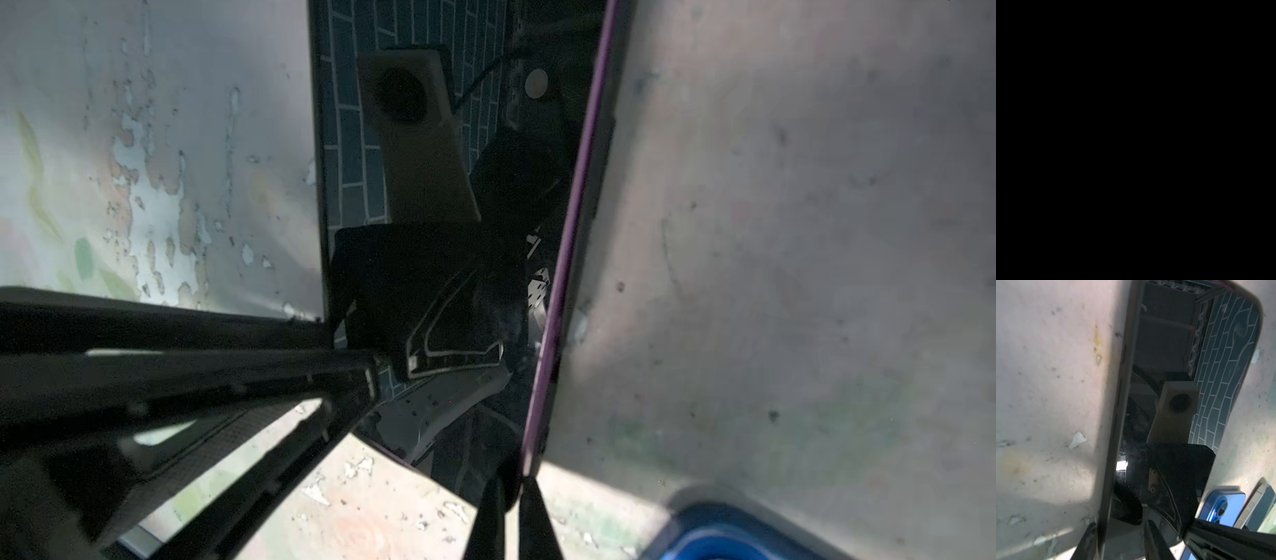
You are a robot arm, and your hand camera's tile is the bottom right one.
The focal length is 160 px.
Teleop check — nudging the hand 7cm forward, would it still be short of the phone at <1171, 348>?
No.
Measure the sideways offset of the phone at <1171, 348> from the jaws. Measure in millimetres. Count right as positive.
27
